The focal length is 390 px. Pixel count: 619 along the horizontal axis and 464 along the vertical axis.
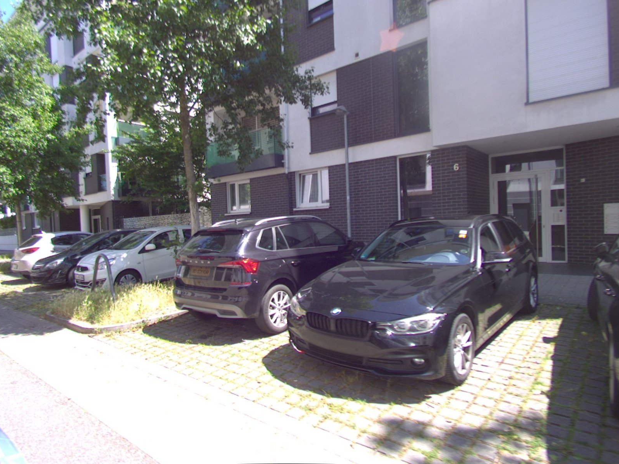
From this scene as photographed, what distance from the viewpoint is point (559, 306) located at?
598 centimetres

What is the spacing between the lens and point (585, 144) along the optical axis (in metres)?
9.78

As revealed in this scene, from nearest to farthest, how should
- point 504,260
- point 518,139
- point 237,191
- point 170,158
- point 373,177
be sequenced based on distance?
point 504,260 → point 518,139 → point 373,177 → point 237,191 → point 170,158

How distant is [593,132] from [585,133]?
0.14 meters

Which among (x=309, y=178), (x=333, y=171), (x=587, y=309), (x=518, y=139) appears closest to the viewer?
(x=587, y=309)

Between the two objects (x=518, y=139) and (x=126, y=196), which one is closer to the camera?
(x=518, y=139)

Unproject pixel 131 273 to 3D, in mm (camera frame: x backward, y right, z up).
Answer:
(-8708, -4119, -936)

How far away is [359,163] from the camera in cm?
1142

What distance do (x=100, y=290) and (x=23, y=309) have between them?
2207 mm

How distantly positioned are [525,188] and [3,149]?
64.4ft

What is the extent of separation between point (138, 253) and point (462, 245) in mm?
6813

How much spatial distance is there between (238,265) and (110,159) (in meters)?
20.0

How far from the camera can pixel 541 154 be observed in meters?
11.7

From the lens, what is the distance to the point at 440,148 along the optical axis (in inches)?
386

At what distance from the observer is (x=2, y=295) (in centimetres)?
980

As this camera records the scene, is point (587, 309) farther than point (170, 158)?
No

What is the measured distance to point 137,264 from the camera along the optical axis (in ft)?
28.4

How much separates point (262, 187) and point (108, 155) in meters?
10.0

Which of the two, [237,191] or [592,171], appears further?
[237,191]

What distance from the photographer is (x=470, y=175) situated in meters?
9.89

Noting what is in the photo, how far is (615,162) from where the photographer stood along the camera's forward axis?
929 centimetres

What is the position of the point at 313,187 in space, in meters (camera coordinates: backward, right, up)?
(-12.97, 0.14, 1.46)

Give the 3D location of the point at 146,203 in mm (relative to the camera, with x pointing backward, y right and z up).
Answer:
(-22961, -9948, 1651)
